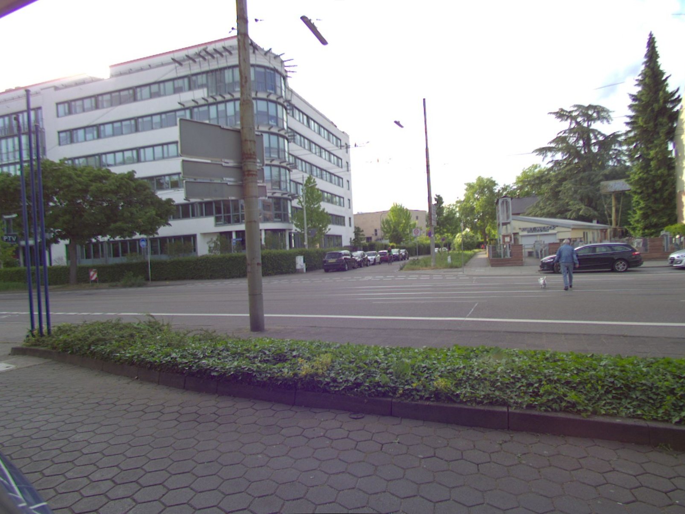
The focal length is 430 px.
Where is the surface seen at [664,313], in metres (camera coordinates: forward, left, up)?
(9.48, -7.14, -1.22)

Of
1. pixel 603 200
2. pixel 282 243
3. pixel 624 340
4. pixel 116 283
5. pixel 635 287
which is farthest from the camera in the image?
pixel 603 200

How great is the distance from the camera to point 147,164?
44.2 metres

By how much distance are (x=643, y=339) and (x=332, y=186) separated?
60175mm

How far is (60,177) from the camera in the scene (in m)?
30.1

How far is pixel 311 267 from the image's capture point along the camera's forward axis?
36.2m

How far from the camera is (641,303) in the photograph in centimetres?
1095

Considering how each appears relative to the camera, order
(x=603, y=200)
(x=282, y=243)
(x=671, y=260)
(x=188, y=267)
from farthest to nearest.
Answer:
(x=603, y=200) > (x=282, y=243) > (x=188, y=267) > (x=671, y=260)

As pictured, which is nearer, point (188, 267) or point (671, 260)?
point (671, 260)

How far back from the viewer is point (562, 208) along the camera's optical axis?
69235 millimetres

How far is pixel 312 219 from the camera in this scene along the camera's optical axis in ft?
137

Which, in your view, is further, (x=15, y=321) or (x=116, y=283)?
(x=116, y=283)

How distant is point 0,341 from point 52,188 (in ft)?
76.2

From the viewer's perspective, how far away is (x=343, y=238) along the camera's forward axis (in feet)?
229

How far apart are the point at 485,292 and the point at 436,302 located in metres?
2.77

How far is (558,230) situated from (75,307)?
3933cm

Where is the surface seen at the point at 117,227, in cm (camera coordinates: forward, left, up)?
(2943, 1553, 197)

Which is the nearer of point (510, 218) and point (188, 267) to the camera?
point (510, 218)

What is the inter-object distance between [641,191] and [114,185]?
4519 centimetres

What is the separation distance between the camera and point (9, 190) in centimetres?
2900

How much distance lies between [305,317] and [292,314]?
2.62 feet

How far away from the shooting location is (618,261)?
72.8ft

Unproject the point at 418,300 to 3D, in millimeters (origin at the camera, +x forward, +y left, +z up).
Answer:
(14092, -2523, -1373)
